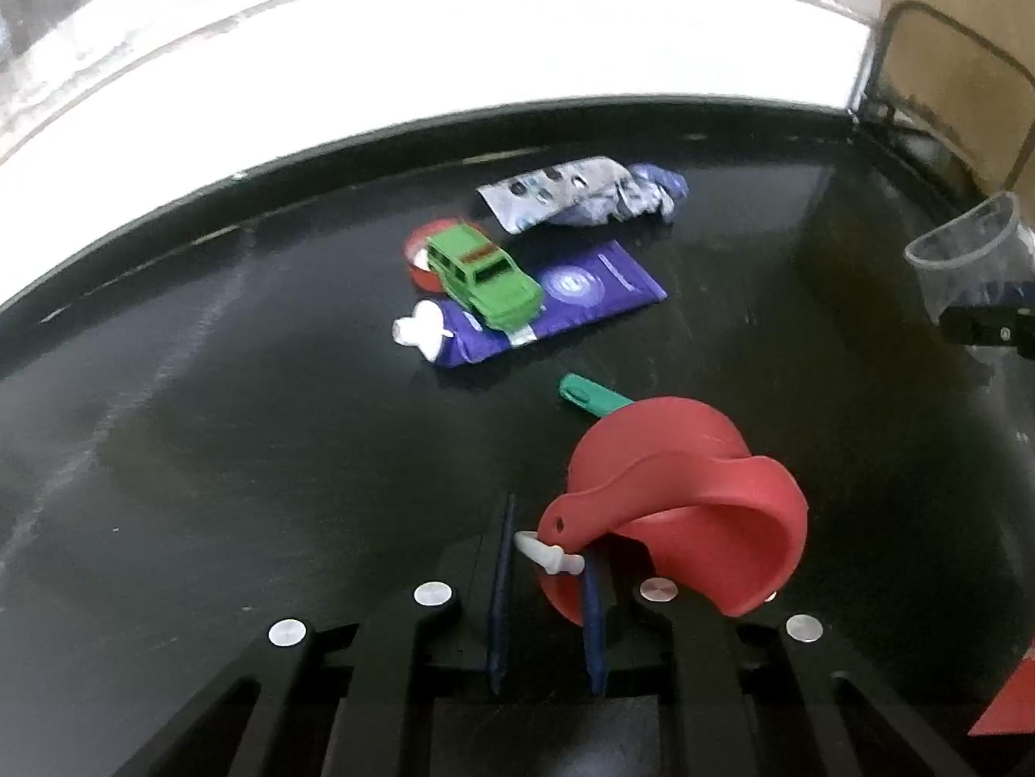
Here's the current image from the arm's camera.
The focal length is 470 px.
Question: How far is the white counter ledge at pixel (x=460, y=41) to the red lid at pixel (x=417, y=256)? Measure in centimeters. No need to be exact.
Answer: 18 centimetres

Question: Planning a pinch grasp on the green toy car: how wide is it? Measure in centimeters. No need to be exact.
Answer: 4 centimetres

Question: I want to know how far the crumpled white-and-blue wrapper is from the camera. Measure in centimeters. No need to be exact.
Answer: 27 centimetres

